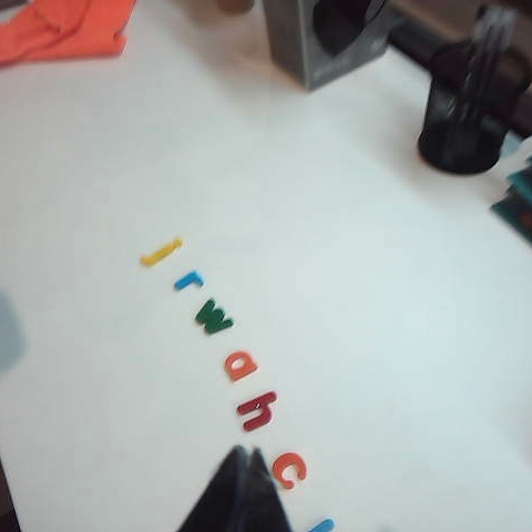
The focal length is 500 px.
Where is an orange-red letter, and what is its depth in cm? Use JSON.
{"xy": [236, 371], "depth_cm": 40.5}
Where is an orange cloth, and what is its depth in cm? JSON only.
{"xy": [51, 28], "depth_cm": 71.1}
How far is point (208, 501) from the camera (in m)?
0.081
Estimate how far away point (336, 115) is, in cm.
57.8
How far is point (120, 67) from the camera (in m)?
0.667
